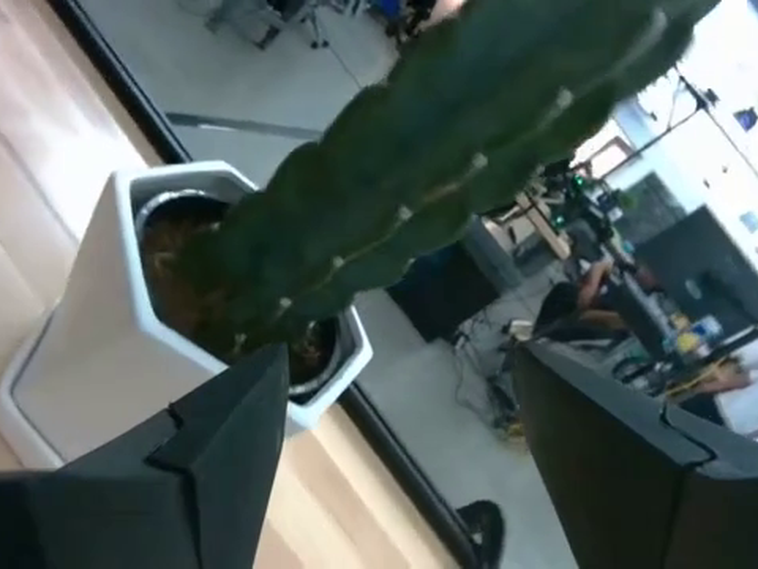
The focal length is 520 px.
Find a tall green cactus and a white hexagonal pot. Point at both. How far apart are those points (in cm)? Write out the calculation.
Tall green cactus: at (502, 87), depth ~ 16.6 cm
White hexagonal pot: at (103, 365), depth ~ 19.3 cm
Difference in the image plane ~ 17.2 cm
Depth difference = 19.3 - 16.6 = 2.7 cm
Distance = sqrt(difference in the image plane**2 + depth difference**2) = sqrt(17.2**2 + 2.7**2) = 17.4 cm
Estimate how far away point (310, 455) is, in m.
0.394
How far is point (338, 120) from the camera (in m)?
0.189
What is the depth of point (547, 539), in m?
2.601
